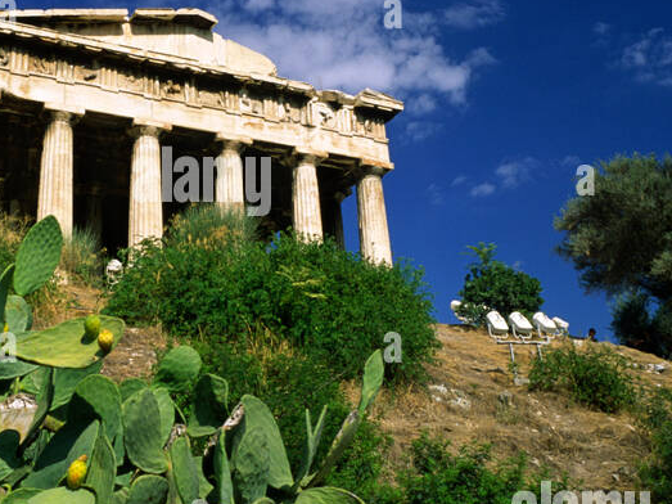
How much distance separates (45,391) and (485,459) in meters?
5.85

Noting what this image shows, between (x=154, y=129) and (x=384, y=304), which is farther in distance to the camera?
(x=154, y=129)

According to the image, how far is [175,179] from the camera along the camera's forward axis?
25769 millimetres

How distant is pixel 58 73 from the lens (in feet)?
74.7

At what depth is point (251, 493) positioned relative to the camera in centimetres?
167

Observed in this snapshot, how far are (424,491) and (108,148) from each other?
2286 centimetres

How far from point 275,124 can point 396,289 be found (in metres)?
14.9

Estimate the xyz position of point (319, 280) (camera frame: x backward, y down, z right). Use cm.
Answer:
(-1213, 43, -32)

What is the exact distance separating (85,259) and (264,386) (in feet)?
28.0

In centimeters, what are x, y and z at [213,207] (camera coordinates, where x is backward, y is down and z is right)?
(-1778, -101, -283)

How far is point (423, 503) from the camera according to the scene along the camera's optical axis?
6.45 m

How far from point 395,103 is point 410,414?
20136 mm

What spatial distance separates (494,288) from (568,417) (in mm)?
16257

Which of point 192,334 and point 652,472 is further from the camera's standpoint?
point 192,334

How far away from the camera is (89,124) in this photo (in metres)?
24.0

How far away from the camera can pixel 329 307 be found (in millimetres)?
11810

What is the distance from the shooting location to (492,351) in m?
18.4

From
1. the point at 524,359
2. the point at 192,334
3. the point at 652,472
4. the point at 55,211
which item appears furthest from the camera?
the point at 55,211

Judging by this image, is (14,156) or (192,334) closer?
(192,334)

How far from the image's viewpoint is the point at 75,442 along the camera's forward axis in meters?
1.72

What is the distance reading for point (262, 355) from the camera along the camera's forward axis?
1035 centimetres

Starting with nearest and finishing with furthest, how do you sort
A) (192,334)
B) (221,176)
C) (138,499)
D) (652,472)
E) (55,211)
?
1. (138,499)
2. (652,472)
3. (192,334)
4. (55,211)
5. (221,176)

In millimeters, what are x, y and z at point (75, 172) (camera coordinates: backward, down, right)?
(-27749, -2893, -9544)
